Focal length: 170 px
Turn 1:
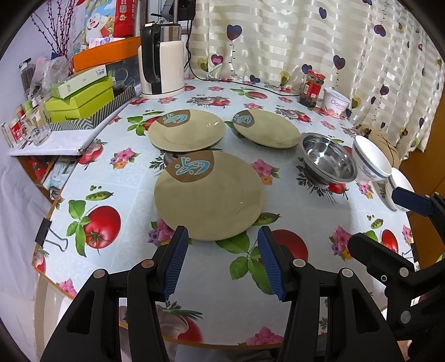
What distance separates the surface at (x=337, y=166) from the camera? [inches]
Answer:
11.2 in
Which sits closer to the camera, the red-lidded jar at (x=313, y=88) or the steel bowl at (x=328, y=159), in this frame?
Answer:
the steel bowl
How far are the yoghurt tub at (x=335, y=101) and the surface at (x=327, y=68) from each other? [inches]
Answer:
7.7 in
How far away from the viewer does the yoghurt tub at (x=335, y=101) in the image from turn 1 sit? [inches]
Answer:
17.5 in
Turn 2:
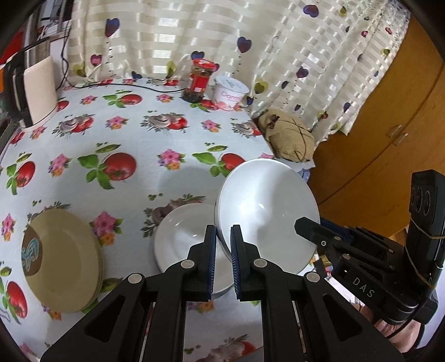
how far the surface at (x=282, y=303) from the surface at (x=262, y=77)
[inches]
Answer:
29.2 in
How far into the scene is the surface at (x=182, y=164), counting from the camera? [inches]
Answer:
13.0 in
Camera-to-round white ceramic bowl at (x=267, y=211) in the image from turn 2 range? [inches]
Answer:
7.2 in
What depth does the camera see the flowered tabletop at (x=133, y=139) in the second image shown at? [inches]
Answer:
12.6 in
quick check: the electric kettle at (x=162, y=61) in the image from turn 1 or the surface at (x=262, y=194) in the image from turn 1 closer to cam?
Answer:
the surface at (x=262, y=194) in the image from turn 1
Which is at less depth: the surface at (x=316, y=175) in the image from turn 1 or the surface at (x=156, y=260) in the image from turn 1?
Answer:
the surface at (x=156, y=260) in the image from turn 1
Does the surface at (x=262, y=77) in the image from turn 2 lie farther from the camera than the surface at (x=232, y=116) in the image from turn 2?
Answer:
yes
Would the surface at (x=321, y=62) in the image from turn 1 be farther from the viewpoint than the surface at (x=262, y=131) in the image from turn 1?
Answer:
yes
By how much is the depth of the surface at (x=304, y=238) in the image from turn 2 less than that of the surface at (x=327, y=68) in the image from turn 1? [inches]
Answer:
12.4 in
